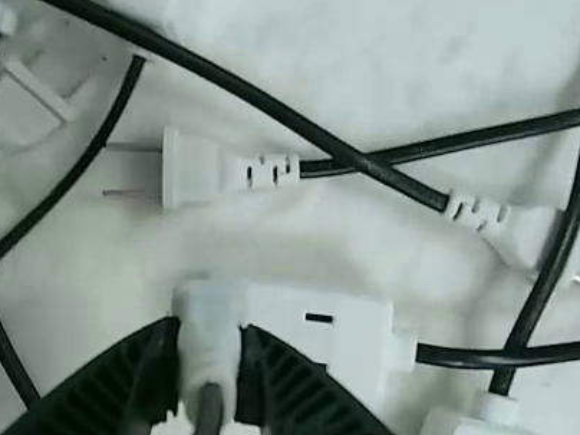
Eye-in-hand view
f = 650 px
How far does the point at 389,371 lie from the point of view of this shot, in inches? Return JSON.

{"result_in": 7.0}

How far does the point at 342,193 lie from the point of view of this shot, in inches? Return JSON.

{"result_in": 7.6}

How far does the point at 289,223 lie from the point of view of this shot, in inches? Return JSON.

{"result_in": 7.5}

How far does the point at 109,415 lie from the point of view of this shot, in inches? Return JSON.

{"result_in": 4.0}

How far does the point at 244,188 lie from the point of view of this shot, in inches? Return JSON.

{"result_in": 7.4}

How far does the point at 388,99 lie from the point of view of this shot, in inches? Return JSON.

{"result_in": 7.8}

